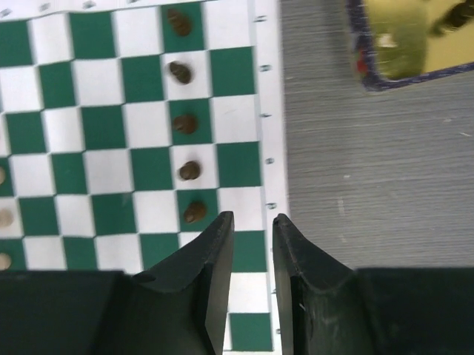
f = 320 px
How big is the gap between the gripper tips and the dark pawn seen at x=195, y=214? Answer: 12.4cm.
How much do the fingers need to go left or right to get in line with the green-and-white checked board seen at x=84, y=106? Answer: Left: 14.2cm.
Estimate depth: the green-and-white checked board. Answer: 26.7cm.
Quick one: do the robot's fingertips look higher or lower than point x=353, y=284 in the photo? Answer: Higher.
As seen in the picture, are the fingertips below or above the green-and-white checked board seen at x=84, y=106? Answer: Below.
